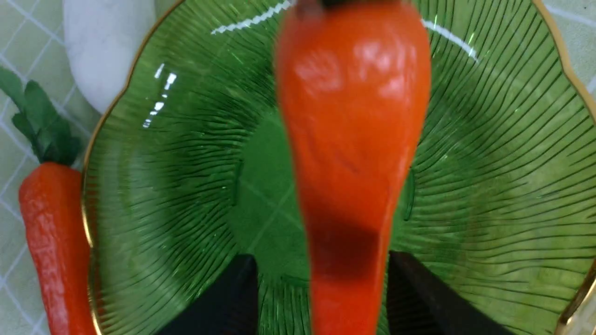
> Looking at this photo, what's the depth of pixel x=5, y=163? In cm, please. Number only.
31.3
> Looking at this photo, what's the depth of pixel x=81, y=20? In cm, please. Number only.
24.3
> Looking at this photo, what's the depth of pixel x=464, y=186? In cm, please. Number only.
19.5
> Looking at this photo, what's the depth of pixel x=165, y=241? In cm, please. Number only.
23.2
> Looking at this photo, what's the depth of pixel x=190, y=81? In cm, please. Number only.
25.0
